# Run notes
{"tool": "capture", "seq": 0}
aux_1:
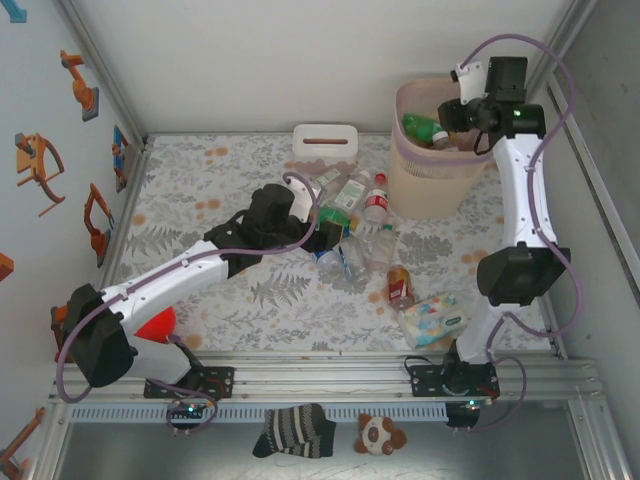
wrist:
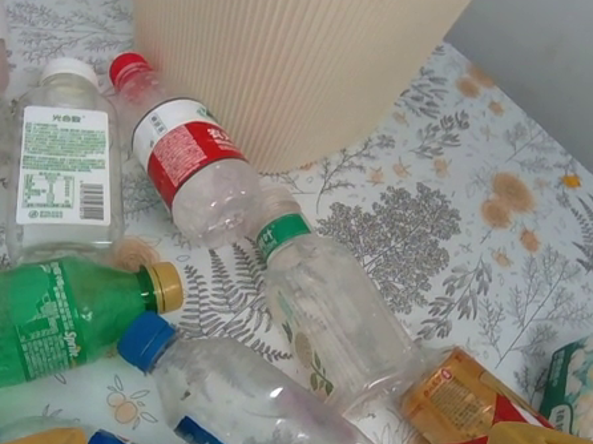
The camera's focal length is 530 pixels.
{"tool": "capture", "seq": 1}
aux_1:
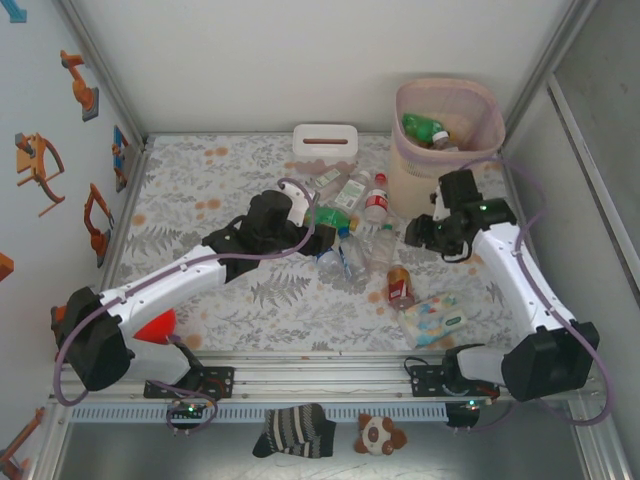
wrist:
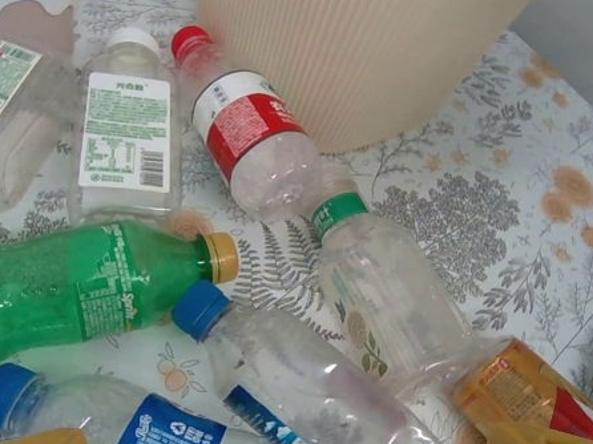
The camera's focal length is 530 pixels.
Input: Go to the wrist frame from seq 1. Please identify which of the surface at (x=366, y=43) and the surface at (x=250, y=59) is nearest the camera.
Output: the surface at (x=366, y=43)
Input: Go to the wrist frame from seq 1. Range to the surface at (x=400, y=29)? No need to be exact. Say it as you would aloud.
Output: thirty-three centimetres
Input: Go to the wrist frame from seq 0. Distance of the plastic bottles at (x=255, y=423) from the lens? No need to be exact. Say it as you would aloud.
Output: twenty-six centimetres
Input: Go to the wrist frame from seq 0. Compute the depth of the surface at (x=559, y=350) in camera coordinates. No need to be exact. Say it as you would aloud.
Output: forty centimetres
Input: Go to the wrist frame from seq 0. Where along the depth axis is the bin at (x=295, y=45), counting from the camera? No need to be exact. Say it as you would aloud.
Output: thirty-three centimetres
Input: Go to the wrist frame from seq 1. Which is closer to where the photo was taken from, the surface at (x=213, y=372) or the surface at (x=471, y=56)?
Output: the surface at (x=213, y=372)
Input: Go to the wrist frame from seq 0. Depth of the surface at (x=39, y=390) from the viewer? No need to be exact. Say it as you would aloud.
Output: twenty-eight centimetres
